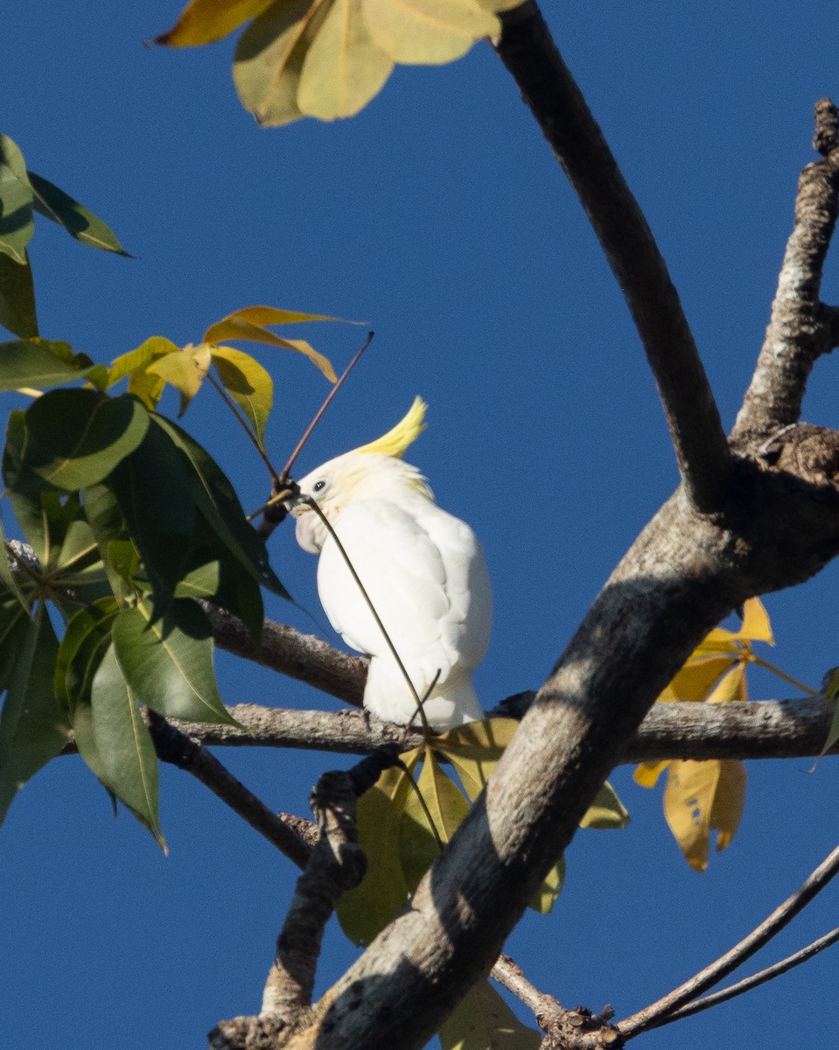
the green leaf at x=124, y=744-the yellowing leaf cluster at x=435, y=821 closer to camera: The green leaf
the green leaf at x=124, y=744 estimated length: 0.14 metres
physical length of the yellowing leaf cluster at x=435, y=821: 0.24 metres
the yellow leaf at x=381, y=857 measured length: 0.16 metres
